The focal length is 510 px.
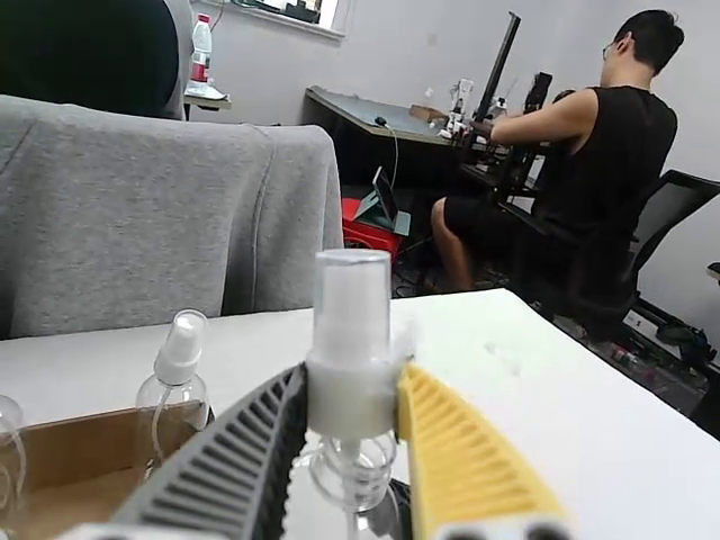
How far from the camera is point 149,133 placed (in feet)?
1.515

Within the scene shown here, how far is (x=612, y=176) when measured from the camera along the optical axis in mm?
1423

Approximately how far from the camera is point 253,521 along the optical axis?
3.16 inches

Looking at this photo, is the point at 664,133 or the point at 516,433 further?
the point at 664,133

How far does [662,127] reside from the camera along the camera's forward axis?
1.398m

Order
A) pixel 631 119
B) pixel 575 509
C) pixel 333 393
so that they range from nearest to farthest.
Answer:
pixel 333 393, pixel 575 509, pixel 631 119

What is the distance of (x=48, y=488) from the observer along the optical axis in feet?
1.145

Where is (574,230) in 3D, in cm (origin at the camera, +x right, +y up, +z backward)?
(63.2, 12.9, -151.8)

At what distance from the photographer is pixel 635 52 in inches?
57.34

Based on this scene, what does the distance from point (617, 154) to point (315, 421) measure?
59.38 inches

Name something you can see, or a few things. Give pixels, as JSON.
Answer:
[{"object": "box", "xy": [68, 461]}]

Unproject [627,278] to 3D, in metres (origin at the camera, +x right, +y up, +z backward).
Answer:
(0.794, -0.016, -1.527)

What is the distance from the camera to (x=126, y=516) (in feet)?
0.256

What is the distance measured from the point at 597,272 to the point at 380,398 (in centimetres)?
156.6

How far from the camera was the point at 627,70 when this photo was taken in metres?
1.470

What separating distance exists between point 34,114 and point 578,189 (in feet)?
4.597

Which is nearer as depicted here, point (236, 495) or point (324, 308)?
point (236, 495)
